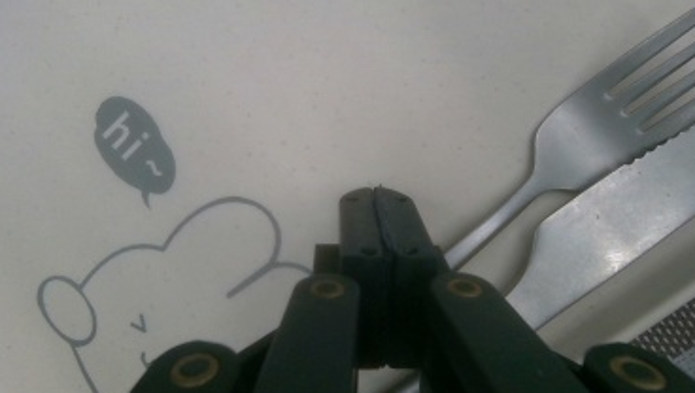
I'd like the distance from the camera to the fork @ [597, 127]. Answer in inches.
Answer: 4.3 inches.
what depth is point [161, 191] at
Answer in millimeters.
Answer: 114 millimeters.
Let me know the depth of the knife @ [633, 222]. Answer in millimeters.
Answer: 102 millimeters.
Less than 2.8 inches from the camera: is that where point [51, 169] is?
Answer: No.
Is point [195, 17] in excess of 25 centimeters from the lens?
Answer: No.
